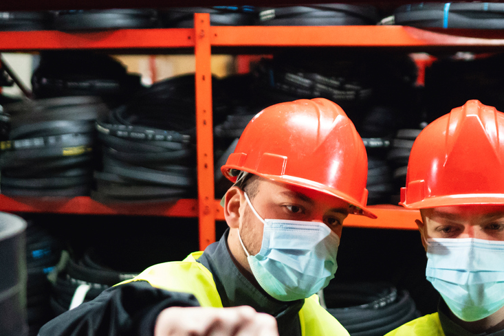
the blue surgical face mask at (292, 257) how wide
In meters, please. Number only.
0.16
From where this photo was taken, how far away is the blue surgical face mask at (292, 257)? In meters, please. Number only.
1.37
